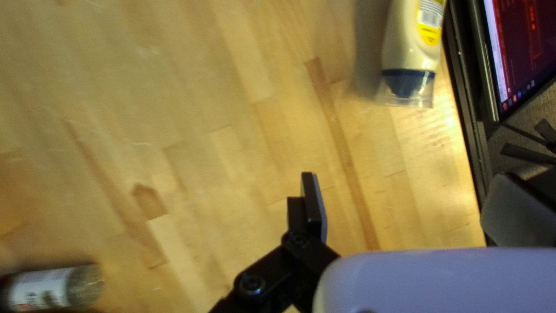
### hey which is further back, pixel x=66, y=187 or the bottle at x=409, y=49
pixel x=66, y=187

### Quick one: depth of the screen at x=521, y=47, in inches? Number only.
13.0

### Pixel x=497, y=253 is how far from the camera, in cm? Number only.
8.0

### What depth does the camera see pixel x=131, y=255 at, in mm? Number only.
378

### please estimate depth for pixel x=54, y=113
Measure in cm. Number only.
32.8

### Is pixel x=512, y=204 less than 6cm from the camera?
no

